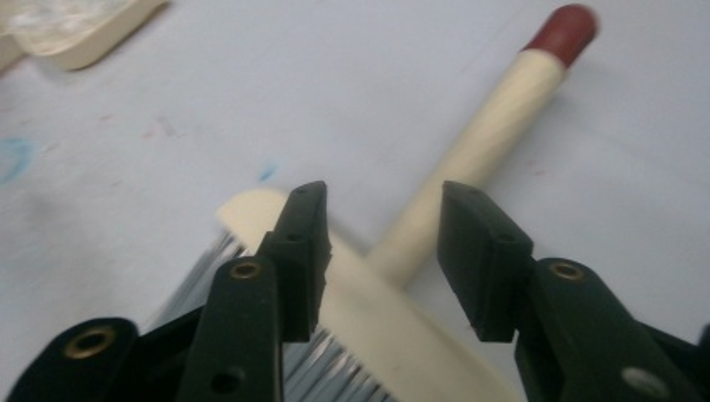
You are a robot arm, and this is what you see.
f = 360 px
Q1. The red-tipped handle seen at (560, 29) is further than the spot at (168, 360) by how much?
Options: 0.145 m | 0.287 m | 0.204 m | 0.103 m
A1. 0.103 m

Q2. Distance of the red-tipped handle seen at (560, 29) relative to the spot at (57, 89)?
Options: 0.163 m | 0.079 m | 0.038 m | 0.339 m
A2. 0.339 m

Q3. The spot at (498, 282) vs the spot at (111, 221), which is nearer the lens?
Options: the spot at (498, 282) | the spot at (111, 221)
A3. the spot at (498, 282)

